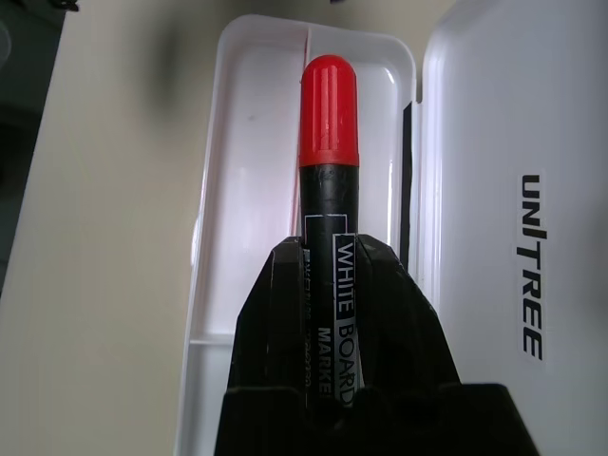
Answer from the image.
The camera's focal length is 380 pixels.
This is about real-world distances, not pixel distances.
Distance from the spot at pixel 107,17 to the spot at pixel 157,274?
Answer: Estimated: 116 millimeters.
Estimate the distance from the camera to the spot at pixel 91,66.
Answer: Its depth is about 161 millimeters.
What is the true 3D distance from the spot at pixel 241,365 to the red marker at 329,113?
Answer: I'd say 74 millimeters.
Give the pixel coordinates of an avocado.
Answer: I don't see the avocado anywhere in the frame.
